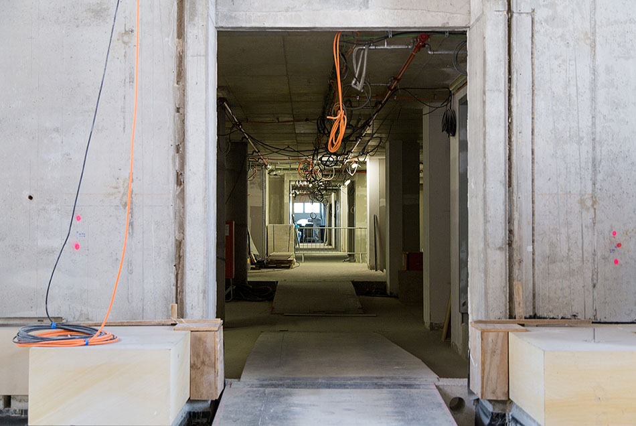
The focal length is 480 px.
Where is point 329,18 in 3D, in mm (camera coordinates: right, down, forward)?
(84, -1386, 3412)

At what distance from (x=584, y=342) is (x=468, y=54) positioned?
7.03 feet

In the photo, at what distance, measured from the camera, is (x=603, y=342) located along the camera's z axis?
2.67m

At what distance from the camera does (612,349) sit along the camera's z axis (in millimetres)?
2502

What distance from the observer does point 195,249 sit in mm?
3244

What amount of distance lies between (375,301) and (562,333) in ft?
23.0

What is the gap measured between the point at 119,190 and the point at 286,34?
242cm

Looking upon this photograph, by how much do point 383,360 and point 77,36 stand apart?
351 centimetres

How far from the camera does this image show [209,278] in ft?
11.0

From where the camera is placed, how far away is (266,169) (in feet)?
51.4

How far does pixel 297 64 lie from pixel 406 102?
2.18 m

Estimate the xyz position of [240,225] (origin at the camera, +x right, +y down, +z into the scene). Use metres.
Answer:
(-1.85, 0.29, 11.35)

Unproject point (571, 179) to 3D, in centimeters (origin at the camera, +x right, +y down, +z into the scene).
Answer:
(176, -23, 332)

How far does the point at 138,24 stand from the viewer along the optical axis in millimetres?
3266

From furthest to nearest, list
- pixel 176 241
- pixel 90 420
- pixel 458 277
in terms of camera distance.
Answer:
pixel 458 277
pixel 176 241
pixel 90 420

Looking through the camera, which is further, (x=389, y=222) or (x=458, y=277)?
(x=389, y=222)

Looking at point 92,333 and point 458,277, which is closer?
point 92,333

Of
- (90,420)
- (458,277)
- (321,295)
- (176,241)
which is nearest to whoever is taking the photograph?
(90,420)

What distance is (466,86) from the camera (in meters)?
5.50

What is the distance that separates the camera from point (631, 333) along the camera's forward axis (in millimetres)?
2941

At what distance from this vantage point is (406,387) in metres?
3.54

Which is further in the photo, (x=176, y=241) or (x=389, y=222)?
(x=389, y=222)

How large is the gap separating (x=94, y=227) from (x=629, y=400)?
3337mm
